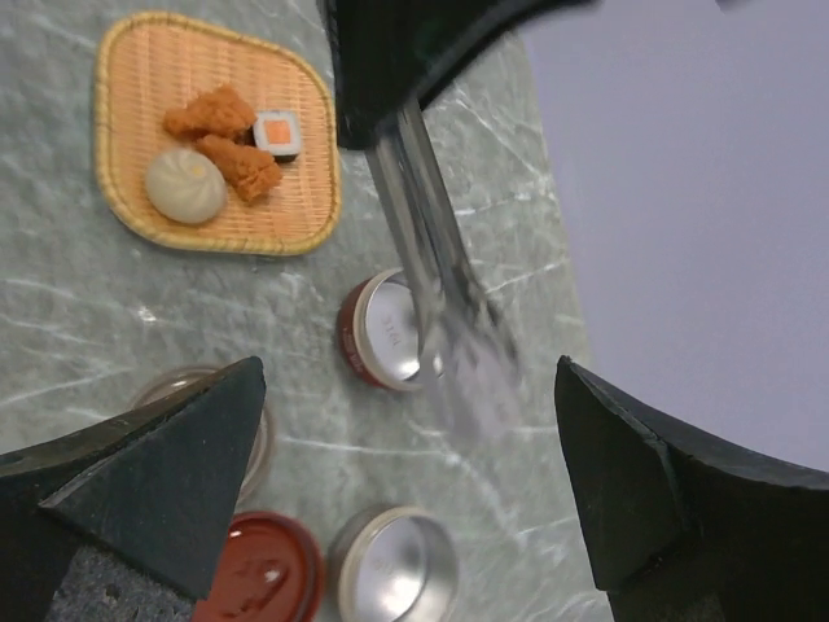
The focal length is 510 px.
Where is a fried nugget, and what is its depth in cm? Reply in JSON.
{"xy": [249, 169], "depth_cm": 42.0}
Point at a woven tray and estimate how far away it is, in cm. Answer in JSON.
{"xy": [159, 58], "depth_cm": 41.5}
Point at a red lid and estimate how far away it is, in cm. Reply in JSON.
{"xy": [268, 575], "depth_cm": 41.0}
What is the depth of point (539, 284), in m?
0.674
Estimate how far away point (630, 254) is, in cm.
66.2
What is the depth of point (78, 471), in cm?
7.1
